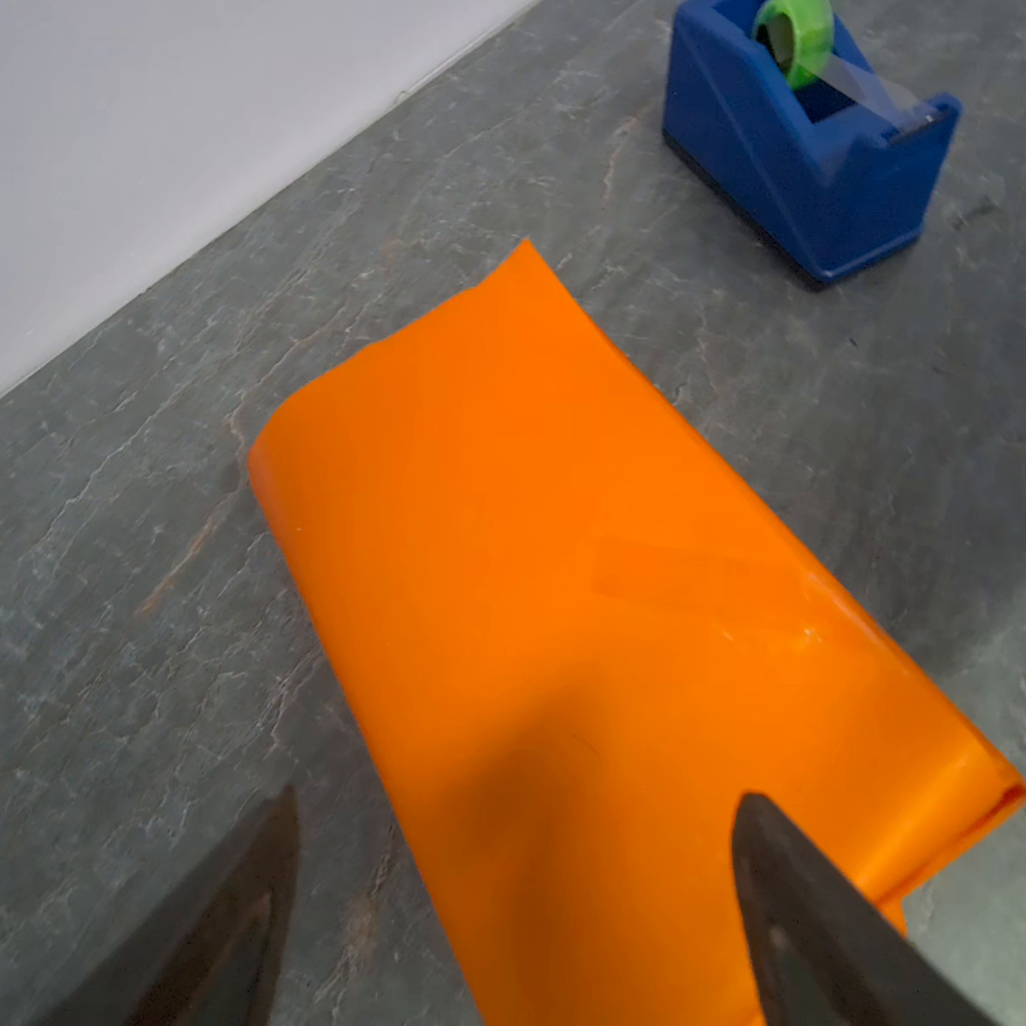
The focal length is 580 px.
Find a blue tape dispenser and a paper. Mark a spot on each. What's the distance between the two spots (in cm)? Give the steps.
Blue tape dispenser: pixel (816, 150), depth ≈ 26.6 cm
Paper: pixel (557, 578), depth ≈ 16.8 cm
Offset across the image ≈ 21.4 cm
Depth offset = 26.6 - 16.8 = 9.8 cm
Straight-line distance = √(offset across the image² + depth offset²) = √(21.4² + 9.8²) = 23.5 cm
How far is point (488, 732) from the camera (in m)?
0.15
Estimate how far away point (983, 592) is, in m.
0.22
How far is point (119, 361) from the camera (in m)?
0.35
